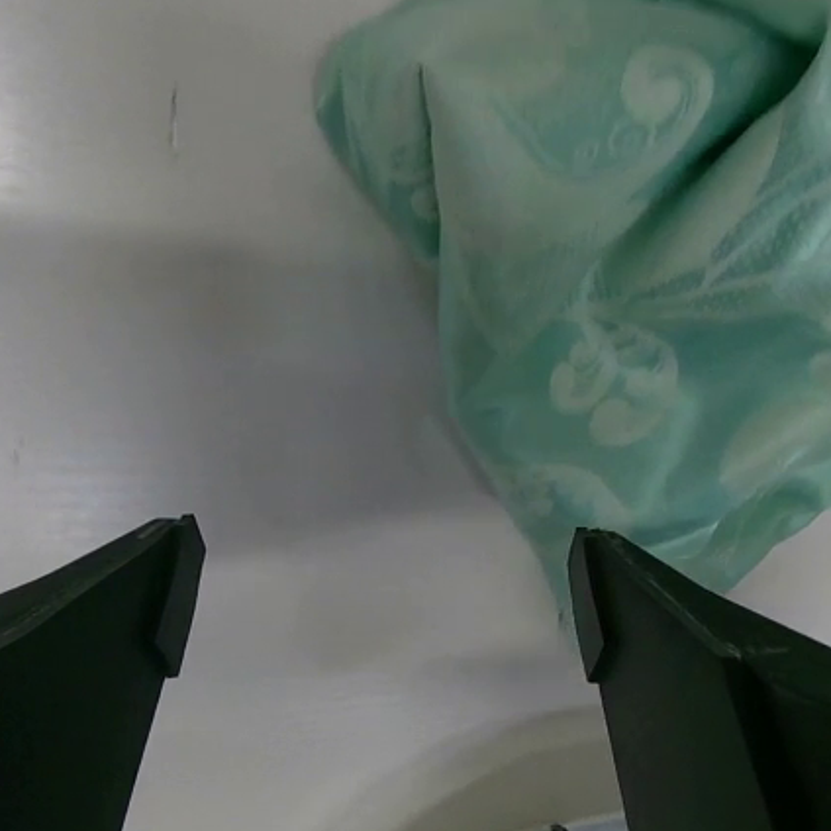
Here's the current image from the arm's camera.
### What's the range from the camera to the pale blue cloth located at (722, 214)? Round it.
0.17 m

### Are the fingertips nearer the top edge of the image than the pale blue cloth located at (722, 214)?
no

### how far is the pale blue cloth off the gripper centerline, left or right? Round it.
0.07 m right

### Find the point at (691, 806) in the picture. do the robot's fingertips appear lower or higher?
higher

